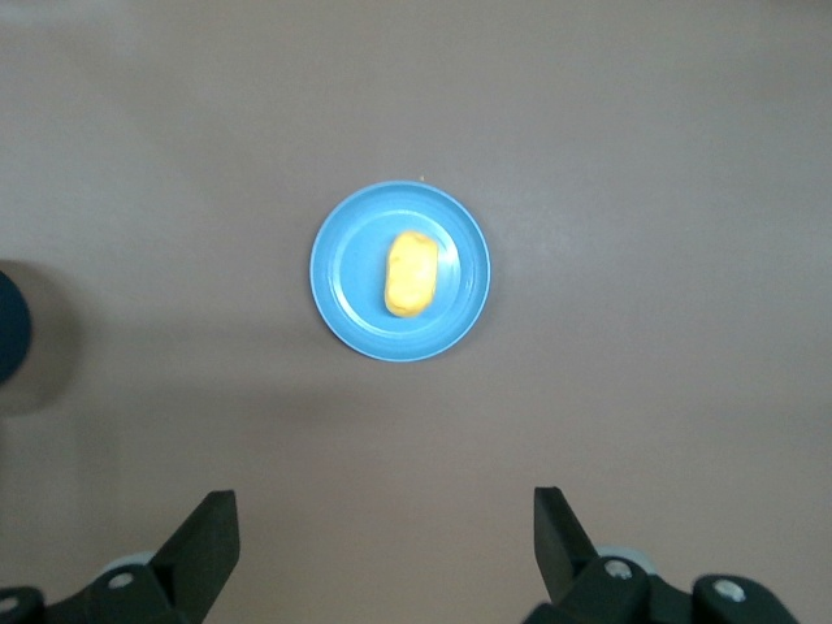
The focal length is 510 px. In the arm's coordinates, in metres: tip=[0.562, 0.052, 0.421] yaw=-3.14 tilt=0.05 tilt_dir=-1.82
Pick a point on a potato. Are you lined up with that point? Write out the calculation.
Potato: pixel (410, 273)
Spot straight below the gripper: (401, 344)
Offset right in the picture ≈ 0.010 m
Offset up in the picture ≈ 0.078 m
Picture right, in the arm's axes = (cos(yaw), sin(yaw)) = (cos(-3.14), sin(-3.14)) = (-1.000, -0.002)
Picture up, in the arm's axes = (-sin(yaw), cos(yaw)) = (0.002, -1.000)
Move = offset right · picture right + offset up · picture up = 0.010 · (-1.000, -0.002) + 0.078 · (0.002, -1.000) = (-0.010, -0.078) m
Goal = tip + move = (0.562, 0.052) + (-0.010, -0.078) = (0.552, -0.026) m
Length of the move = √((-0.010)² + (-0.078)²) = 0.079 m
Lined up (within 0.02 m)? 0.079 ≥ 0.02, so no
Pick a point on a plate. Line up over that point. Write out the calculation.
Plate: pixel (341, 278)
Spot straight below the gripper: (401, 344)
Offset right in the picture ≈ -0.067 m
Offset up in the picture ≈ 0.073 m
Picture right, in the arm's axes = (cos(yaw), sin(yaw)) = (cos(-3.14), sin(-3.14)) = (-1.000, -0.002)
Picture up, in the arm's axes = (-sin(yaw), cos(yaw)) = (0.002, -1.000)
Move = offset right · picture right + offset up · picture up = -0.067 · (-1.000, -0.002) + 0.073 · (0.002, -1.000) = (0.067, -0.073) m
Goal = tip + move = (0.562, 0.052) + (0.067, -0.073) = (0.629, -0.021) m
Length of the move = √(0.067² + (-0.073)²) = 0.099 m
Lined up before the move (within 0.02 m)? 0.099 ≥ 0.02, so no
